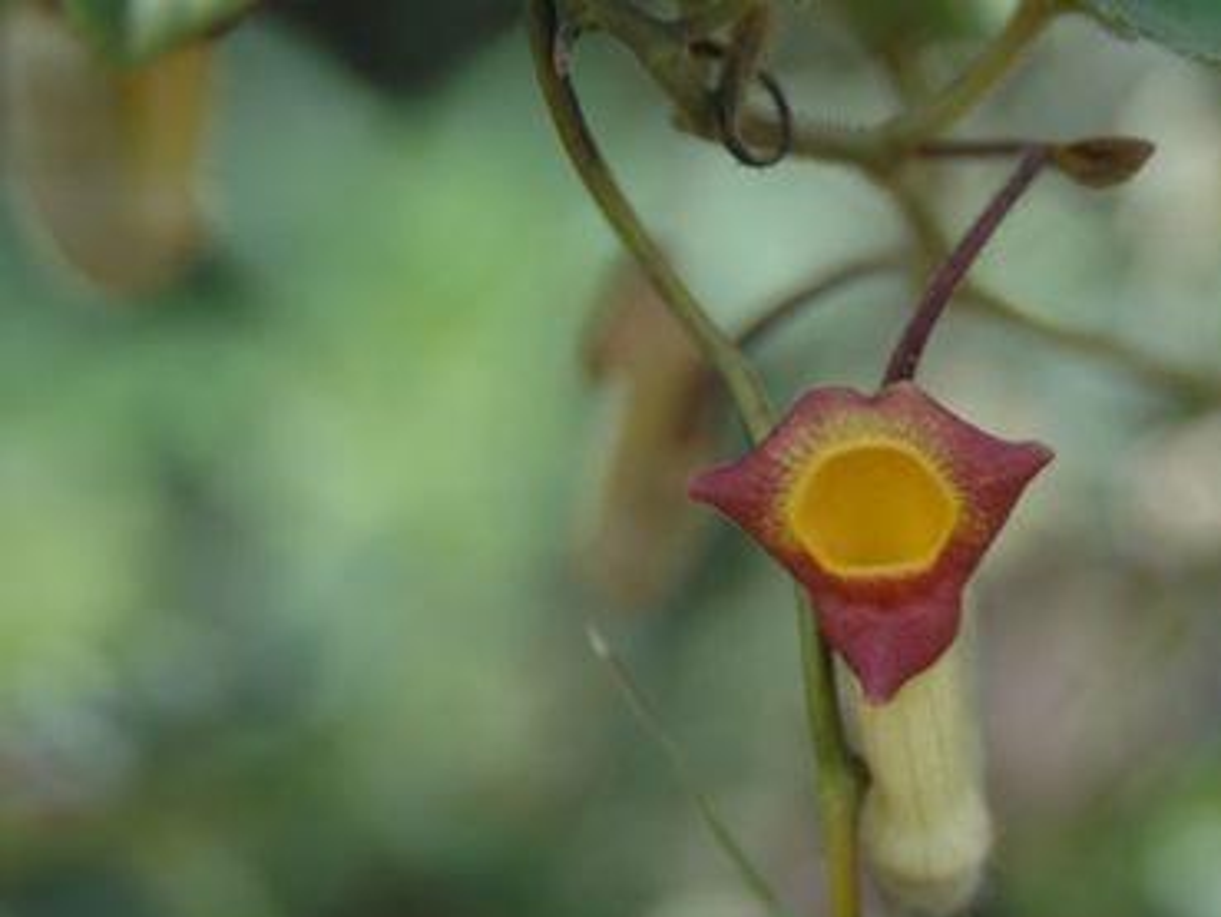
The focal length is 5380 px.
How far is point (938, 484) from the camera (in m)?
0.315
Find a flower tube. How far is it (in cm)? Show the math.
Pixel: (891, 600)
Edge pixels: (845, 388), (944, 912)
Size in pixels = sqrt((944 - 845)**2 + (912 - 388)**2) = 533 px
Real size ~ 3.1 cm
Depth = focal length * real size / size in pixels = 5380 * 3.1 / 533 = 31.3 cm
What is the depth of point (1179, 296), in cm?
51.7
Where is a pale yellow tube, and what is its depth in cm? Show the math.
Pixel: (924, 789)
Edge pixels: (921, 673), (931, 912)
Size in pixels = sqrt((931 - 921)**2 + (912 - 673)**2) = 239 px
Real size ~ 1.5 cm
Depth = focal length * real size / size in pixels = 5380 * 1.5 / 239 = 33.8 cm
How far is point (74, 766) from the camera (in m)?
0.536
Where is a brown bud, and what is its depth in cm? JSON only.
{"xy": [1103, 160], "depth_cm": 33.1}
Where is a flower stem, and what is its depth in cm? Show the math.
Pixel: (961, 266)
Edge pixels: (885, 382), (1040, 147)
Size in pixels = sqrt((1040 - 885)**2 + (382 - 147)**2) = 282 px
Real size ~ 1.7 cm
Depth = focal length * real size / size in pixels = 5380 * 1.7 / 282 = 32.4 cm
